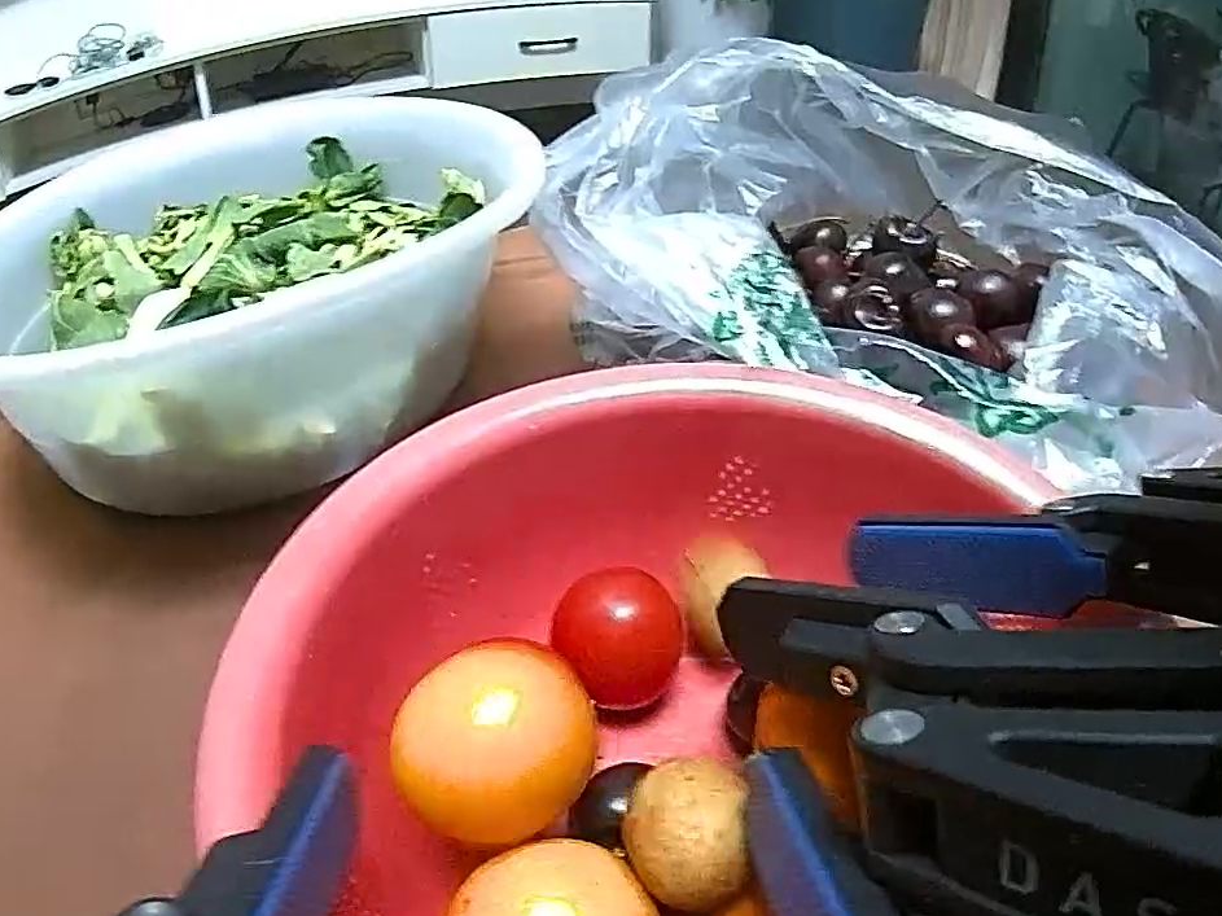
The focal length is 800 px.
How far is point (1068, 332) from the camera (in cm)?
21.7
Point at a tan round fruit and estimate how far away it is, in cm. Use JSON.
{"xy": [687, 819], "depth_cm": 12.6}
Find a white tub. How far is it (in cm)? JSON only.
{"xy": [276, 398], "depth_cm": 20.1}
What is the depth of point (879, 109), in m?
0.239
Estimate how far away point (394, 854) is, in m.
0.144
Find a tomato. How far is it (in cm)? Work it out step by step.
Location: (614, 621)
Edges: (579, 579), (666, 689)
Apparent span = sqrt((666 - 579)^2 + (689 - 579)^2) = 140 px
True span ≈ 3.2 cm
Depth = focal length * true span / apparent span = 800 * 3.2 / 140 = 18.3 cm
